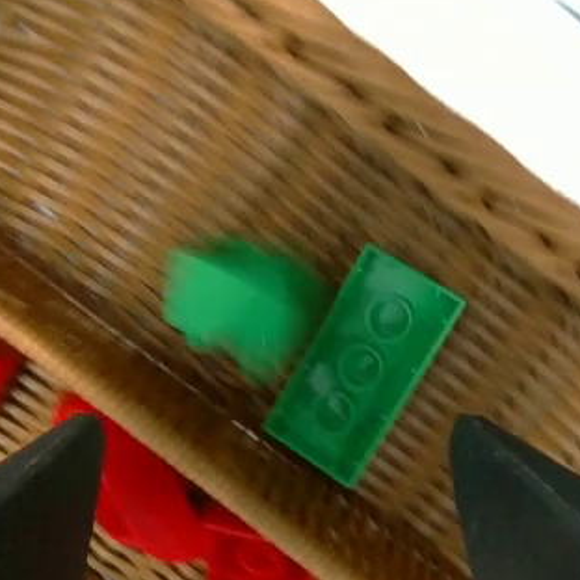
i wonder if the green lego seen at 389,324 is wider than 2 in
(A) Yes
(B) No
B
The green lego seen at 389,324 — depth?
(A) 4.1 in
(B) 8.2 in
B
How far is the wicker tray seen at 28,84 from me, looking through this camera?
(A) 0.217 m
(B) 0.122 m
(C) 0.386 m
A
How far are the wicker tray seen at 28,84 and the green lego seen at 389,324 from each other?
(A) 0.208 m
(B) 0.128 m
B
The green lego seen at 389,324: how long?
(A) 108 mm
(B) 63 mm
B
